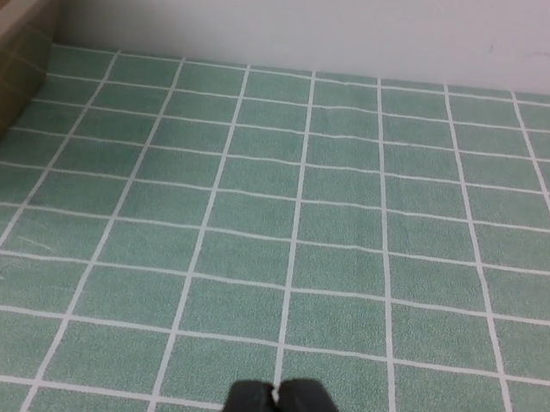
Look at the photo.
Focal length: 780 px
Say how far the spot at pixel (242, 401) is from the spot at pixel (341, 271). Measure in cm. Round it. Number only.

29

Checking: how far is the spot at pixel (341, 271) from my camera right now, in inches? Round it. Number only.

16

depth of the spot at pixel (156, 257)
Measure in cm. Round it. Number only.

39

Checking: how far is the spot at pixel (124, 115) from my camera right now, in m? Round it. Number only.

0.51

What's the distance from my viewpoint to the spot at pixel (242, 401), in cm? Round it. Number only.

11

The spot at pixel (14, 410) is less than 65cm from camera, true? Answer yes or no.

Yes.

